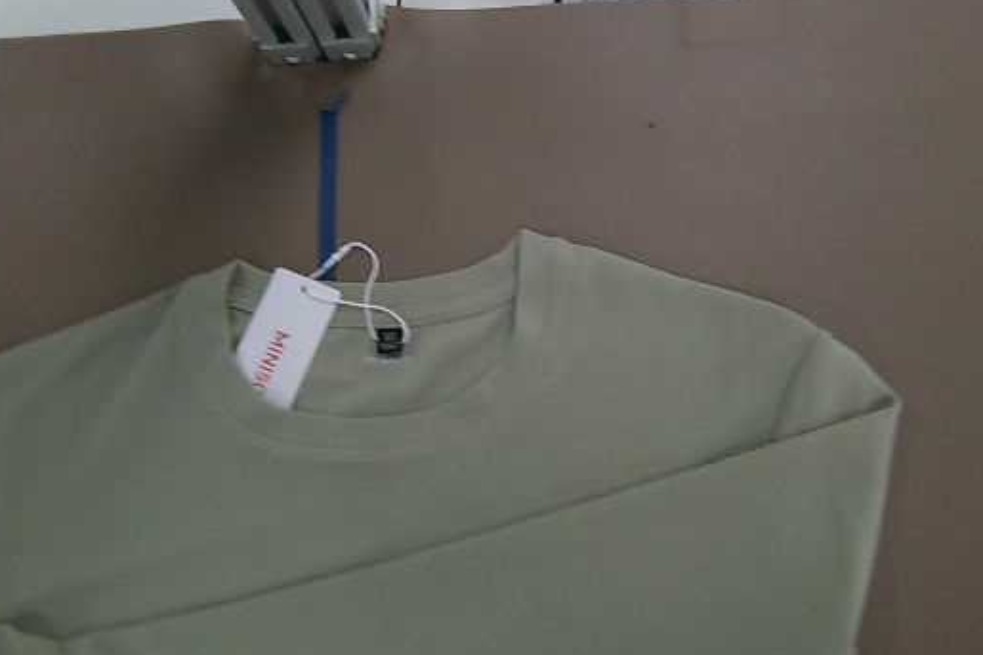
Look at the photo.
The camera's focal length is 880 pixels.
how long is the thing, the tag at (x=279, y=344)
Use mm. 67 mm.
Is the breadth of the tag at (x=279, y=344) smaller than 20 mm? No.
